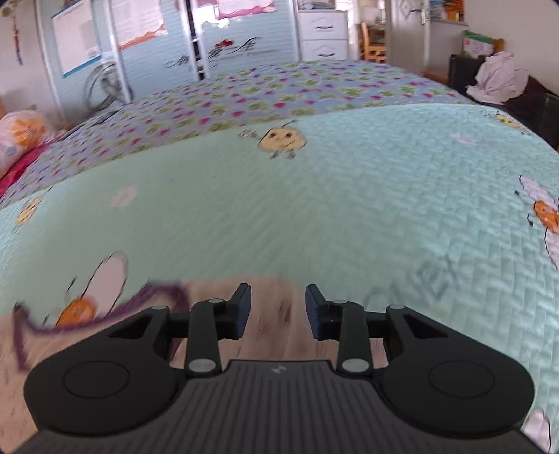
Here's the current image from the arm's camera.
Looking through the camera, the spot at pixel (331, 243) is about 0.23 m away.
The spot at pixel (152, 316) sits 0.08 m from the camera.
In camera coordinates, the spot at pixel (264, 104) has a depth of 0.56 m.
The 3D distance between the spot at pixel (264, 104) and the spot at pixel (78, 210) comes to 0.45 m.
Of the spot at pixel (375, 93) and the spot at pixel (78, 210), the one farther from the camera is the spot at pixel (375, 93).
